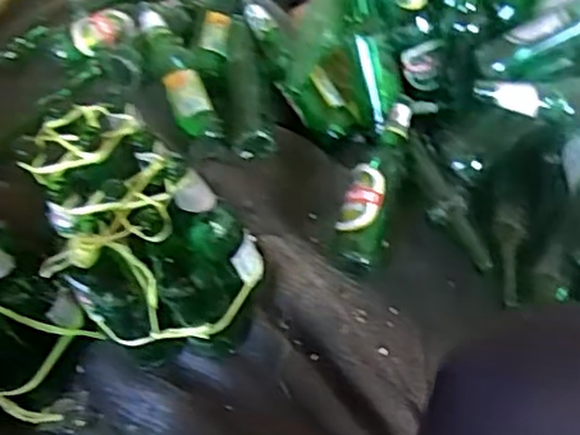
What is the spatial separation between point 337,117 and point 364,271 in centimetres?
25.7

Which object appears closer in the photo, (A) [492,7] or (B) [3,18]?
(A) [492,7]

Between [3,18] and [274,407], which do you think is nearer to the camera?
[274,407]

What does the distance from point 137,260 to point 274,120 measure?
0.386 metres

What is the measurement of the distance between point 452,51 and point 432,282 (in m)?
0.323

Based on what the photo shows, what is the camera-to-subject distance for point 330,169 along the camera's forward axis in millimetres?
1070

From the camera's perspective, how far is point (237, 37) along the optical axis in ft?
3.875

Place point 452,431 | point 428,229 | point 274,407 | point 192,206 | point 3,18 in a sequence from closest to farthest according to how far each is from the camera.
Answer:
point 452,431 < point 192,206 < point 274,407 < point 428,229 < point 3,18

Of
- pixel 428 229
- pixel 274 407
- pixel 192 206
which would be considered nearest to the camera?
pixel 192 206

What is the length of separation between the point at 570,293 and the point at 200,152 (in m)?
0.550

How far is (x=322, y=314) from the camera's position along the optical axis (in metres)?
0.929

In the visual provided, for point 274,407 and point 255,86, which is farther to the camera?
point 255,86

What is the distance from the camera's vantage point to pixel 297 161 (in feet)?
3.520

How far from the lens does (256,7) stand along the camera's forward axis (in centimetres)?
113.3

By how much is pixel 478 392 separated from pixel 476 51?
0.667 m

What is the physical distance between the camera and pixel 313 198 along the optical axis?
106.6 centimetres

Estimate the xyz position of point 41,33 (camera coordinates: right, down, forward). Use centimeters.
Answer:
(-38.0, -28.1, 118.3)

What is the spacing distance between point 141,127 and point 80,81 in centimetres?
43.0

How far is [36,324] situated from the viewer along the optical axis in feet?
2.880

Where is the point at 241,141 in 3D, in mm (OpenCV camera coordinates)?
(-67, -105, 1047)

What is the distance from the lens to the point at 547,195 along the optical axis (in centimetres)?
97.6

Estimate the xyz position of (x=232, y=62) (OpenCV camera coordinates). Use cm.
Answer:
(-8.8, -23.8, 116.2)

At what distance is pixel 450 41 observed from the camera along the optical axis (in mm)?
1022
